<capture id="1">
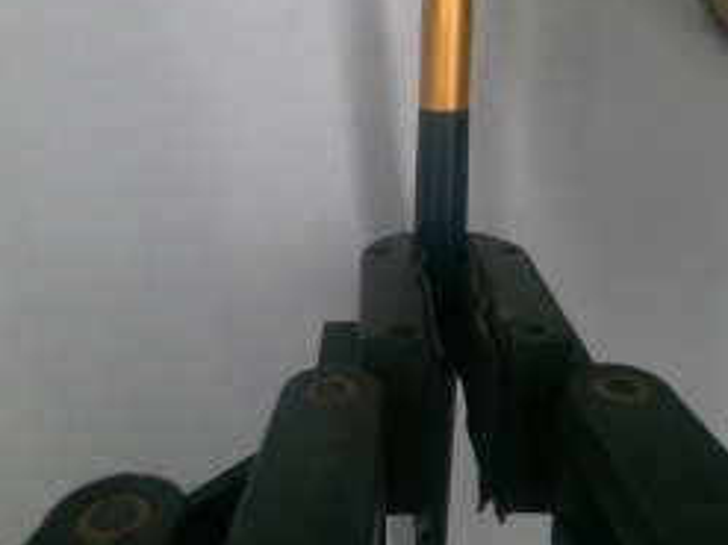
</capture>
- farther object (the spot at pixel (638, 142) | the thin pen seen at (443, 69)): the spot at pixel (638, 142)
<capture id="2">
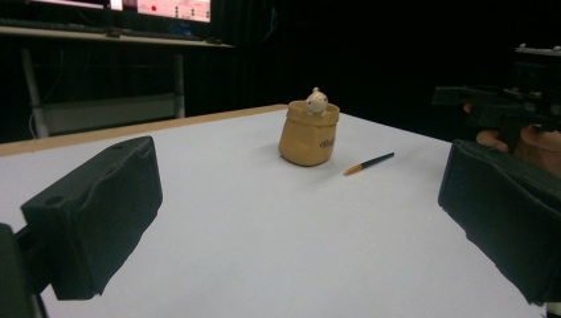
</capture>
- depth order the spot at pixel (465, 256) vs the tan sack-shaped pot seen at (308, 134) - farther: the tan sack-shaped pot seen at (308, 134)
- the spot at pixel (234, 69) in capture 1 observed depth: 11.5 centimeters
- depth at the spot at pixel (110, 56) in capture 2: 169.0 centimeters
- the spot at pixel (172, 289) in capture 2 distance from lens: 19.6 centimeters
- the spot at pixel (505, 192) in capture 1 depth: 12.1 centimeters
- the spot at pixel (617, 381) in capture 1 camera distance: 6.8 centimeters
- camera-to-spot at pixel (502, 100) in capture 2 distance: 36.0 centimeters
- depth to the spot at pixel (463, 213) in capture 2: 8.8 centimeters
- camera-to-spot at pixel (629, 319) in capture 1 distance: 12.8 centimeters
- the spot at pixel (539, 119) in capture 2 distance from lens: 33.9 centimeters
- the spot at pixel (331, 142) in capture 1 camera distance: 11.8 centimeters
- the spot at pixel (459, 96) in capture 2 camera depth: 39.2 centimeters
